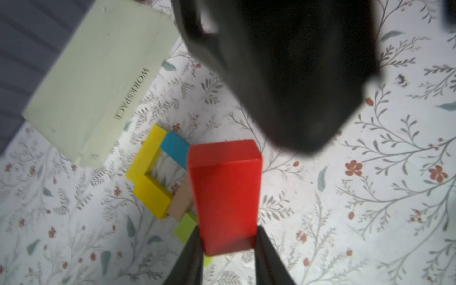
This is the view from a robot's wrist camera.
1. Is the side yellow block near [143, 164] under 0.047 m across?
Yes.
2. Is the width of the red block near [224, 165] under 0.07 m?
Yes.
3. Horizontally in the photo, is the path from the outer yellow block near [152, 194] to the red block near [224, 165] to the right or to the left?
Right.
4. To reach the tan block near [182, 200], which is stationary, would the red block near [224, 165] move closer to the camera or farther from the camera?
Farther.
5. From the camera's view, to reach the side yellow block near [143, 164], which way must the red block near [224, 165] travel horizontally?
Left.
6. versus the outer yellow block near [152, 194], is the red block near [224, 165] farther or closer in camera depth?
Closer.
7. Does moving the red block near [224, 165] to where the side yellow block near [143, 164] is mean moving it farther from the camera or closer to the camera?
Farther.
